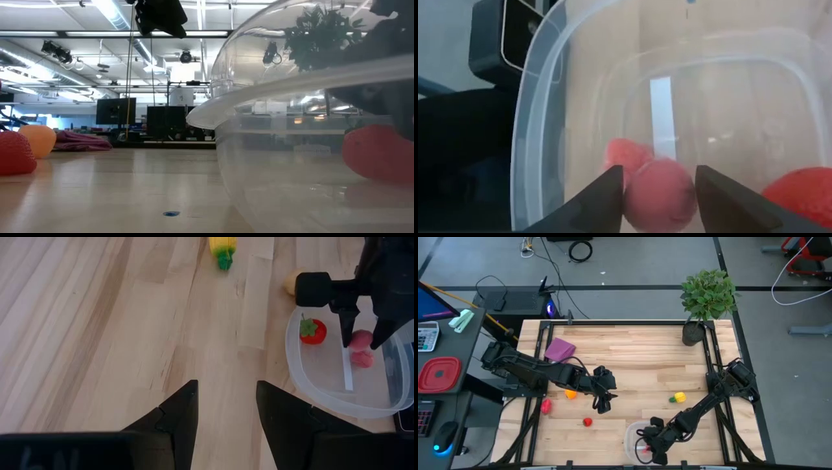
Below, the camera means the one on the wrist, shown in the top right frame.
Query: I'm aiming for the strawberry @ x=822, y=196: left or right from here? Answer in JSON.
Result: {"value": "right"}
